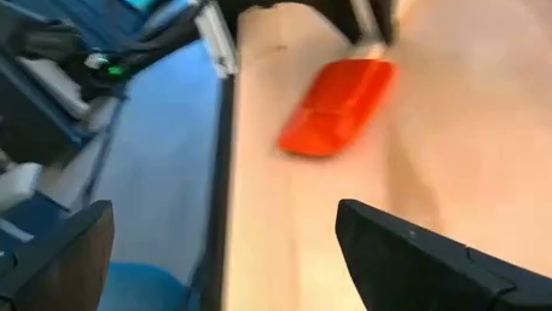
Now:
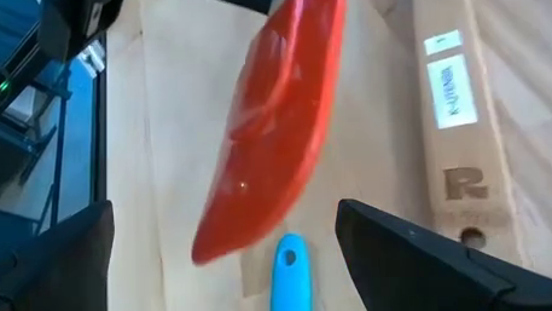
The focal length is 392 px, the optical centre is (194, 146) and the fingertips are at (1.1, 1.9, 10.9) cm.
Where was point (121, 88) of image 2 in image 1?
[255, 91]
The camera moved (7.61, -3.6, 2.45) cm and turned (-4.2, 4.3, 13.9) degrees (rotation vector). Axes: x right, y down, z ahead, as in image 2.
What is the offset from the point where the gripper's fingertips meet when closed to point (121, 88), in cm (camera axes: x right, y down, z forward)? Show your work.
Match in image 1: (255, 91)
Lens distortion: small
Corrected for the turn = (255, 91) rotated by (4.2, -4.3, -13.9) degrees = (208, 52)
Shift in x = 208 − 121 = 87 px
Pixels from centre = 208 − 194 = 14 px
Depth = (focal length × move right − pixels from centre × move ahead) / shift = (392 × 7.61 − 14 × 2.45) / 87 = (2983.12 − 34.3) / 87 = 2948.82 / 87 = 33.9 cm
Right of the camera = (x − centre x) × depth / focal length = (121 − 194) × 33.9 / 392 = -6.3 cm
Down from the camera = (y − centre y) × depth / focal length = (88 − 146) × 33.9 / 392 = -5.0 cm
From the fingertips = (right, down, depth) − fingertips = (-6.3, -5.0, 33.9) − (1.1, 1.9, 10.9) = (-7.4, -6.9, 23.0) cm
Between the fingers? no
